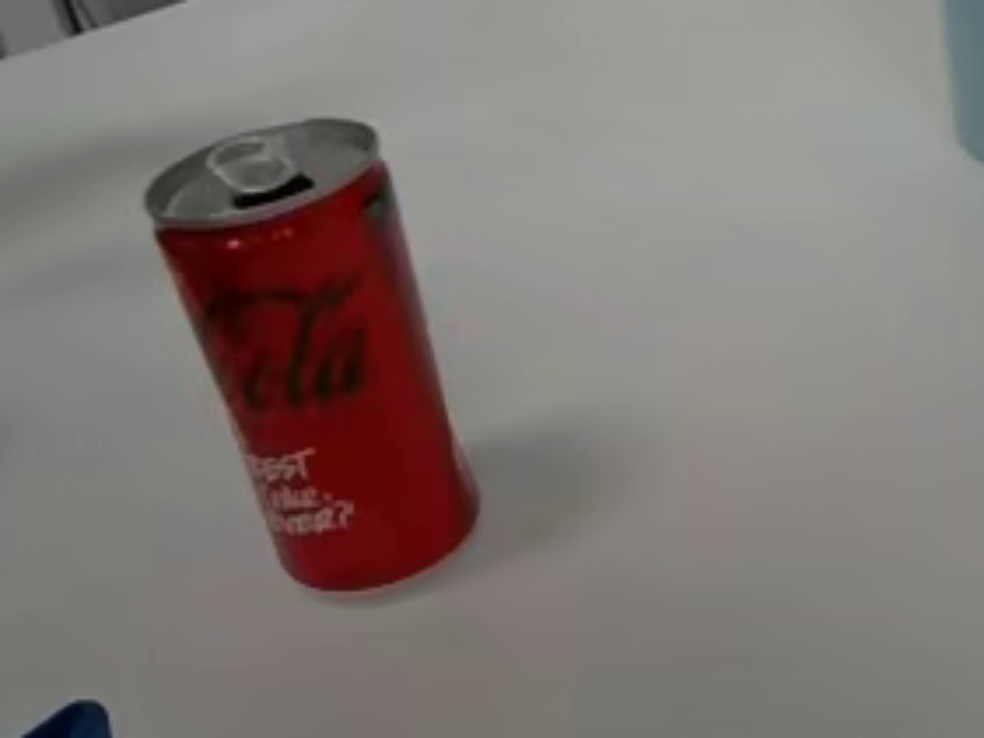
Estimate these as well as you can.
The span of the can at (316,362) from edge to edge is 5 cm.
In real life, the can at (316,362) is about 11 cm long.
